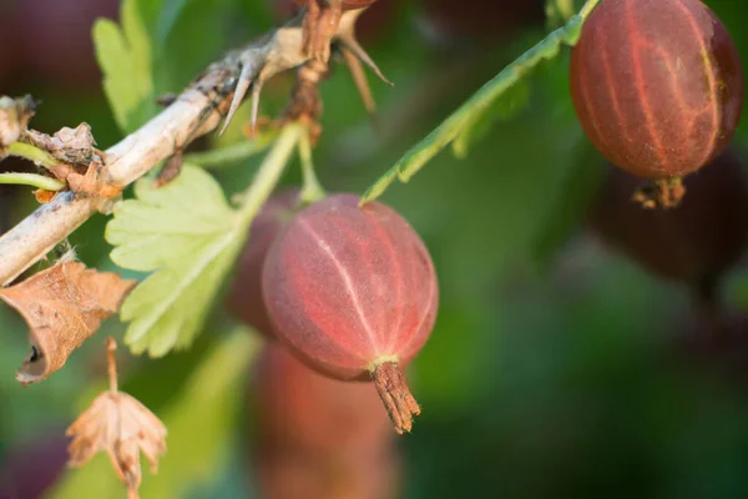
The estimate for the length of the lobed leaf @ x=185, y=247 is 28 millimeters.
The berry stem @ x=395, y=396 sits 131 millimeters from the camera.
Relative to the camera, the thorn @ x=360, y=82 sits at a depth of 154 millimeters.
